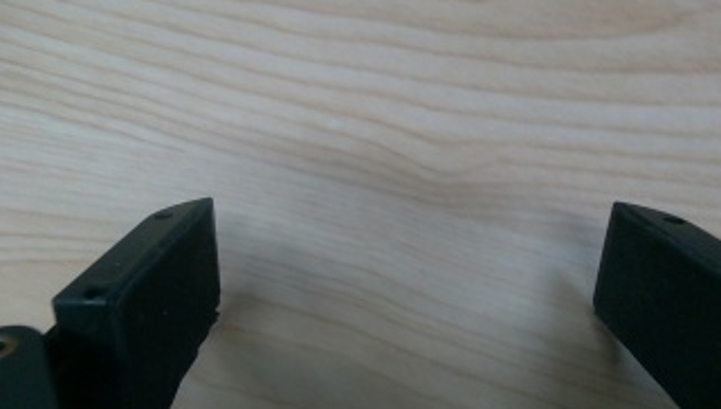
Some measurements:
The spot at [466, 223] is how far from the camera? 114 millimeters
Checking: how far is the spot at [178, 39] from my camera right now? 141 millimeters
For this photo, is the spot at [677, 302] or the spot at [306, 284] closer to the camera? the spot at [677, 302]
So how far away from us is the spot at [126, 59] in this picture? 138 millimeters
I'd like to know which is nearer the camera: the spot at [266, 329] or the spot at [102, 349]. the spot at [102, 349]
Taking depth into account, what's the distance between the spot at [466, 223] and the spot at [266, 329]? 51 millimeters
